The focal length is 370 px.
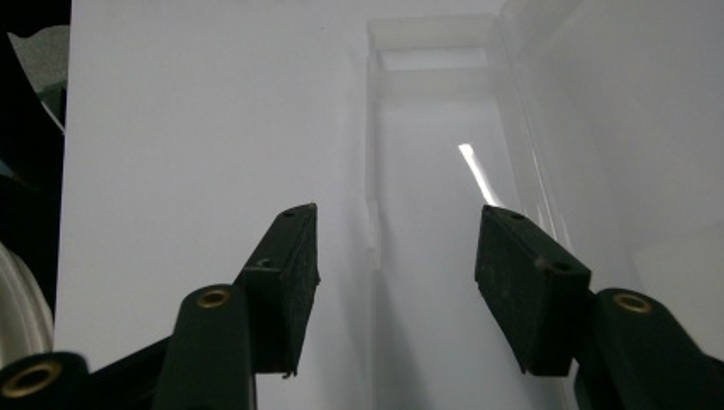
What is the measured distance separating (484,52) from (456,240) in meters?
0.121

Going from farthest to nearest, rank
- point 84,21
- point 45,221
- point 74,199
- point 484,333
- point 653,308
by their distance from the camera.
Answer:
point 45,221 > point 84,21 > point 74,199 > point 484,333 > point 653,308

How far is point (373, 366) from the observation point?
0.137 metres

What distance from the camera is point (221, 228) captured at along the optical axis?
0.171m

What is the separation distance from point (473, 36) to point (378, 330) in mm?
179

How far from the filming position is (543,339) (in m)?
0.074

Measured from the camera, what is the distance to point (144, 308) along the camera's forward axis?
0.155m

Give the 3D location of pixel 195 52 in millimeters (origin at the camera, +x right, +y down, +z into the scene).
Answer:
(-104, -98, 233)

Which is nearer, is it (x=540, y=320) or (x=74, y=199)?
(x=540, y=320)

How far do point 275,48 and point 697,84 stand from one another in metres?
0.233

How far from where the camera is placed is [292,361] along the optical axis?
0.077 m

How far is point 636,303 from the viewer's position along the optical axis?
0.223ft

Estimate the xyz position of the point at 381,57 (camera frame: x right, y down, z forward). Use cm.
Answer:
(1.2, -8.8, 21.8)

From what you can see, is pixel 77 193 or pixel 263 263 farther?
pixel 77 193

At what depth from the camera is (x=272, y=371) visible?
3.03 inches

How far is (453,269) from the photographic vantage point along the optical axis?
15.3 cm

